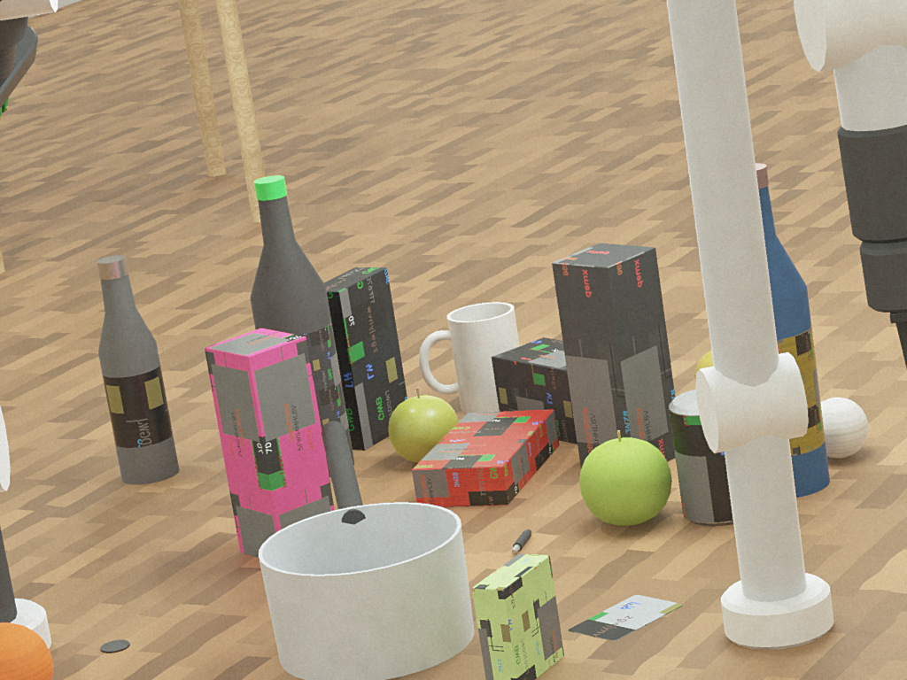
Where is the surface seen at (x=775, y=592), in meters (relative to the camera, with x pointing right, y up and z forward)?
(0.255, -0.200, 2.298)

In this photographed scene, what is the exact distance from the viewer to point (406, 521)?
2.483m

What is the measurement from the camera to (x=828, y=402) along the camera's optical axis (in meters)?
2.708

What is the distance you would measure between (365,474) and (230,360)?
0.997 feet

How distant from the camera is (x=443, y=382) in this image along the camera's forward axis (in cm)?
316.5

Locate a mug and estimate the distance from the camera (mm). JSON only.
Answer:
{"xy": [474, 352], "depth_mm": 3009}

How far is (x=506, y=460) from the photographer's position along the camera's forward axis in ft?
8.976

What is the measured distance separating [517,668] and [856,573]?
328 mm

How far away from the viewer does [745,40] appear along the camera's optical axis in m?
4.887

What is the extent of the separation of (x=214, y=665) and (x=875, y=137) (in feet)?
3.080

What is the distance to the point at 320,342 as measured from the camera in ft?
9.402

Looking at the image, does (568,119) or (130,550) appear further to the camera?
(568,119)

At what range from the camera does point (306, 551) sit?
247.8cm

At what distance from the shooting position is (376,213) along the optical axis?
158.23 inches

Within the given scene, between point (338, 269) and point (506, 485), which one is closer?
point (506, 485)

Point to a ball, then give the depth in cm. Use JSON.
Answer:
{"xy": [843, 427], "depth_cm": 269.1}

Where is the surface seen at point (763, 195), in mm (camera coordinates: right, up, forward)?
(276, 129, 2586)

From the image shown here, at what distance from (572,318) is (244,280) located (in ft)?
3.536

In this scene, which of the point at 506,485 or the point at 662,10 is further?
the point at 662,10
